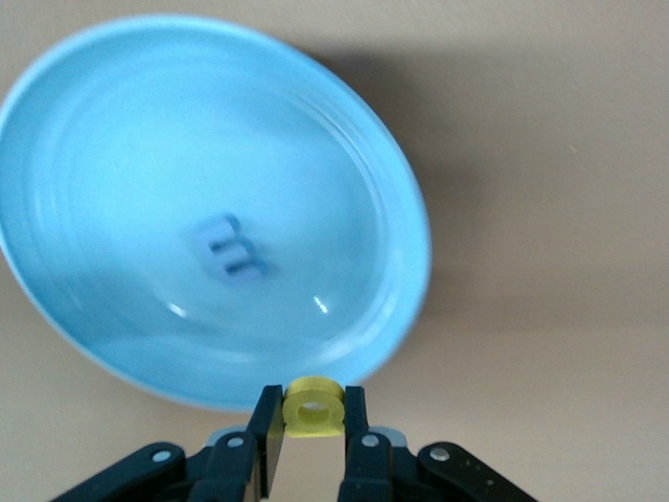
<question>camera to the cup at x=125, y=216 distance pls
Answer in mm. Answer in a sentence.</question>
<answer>I can't spot any cup.</answer>
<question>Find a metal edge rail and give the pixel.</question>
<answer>This photo doesn't show any metal edge rail.</answer>
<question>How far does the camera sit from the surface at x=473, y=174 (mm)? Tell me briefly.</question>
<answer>Approximately 187 mm.</answer>
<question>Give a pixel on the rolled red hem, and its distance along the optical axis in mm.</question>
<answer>I'd need a view that shows the rolled red hem, and this one doesn't.</answer>
